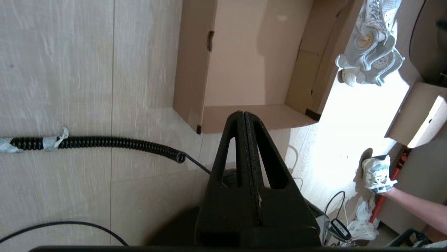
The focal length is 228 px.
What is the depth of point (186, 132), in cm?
53.1
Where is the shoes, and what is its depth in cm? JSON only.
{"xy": [369, 52], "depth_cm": 57.4}
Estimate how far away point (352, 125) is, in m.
0.918
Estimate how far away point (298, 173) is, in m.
0.864
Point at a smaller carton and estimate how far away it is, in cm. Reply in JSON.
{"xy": [415, 115], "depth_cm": 105.4}
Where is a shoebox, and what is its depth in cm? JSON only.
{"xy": [244, 52], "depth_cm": 50.8}
